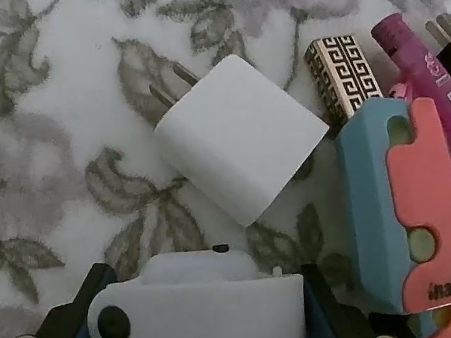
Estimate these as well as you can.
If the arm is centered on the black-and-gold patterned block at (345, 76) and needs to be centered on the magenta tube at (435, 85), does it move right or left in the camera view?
right

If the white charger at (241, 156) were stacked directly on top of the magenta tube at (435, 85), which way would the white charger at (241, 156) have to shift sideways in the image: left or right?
right

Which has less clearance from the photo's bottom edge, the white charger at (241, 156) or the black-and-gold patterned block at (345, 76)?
the white charger

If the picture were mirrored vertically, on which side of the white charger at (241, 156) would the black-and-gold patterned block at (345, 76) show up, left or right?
right

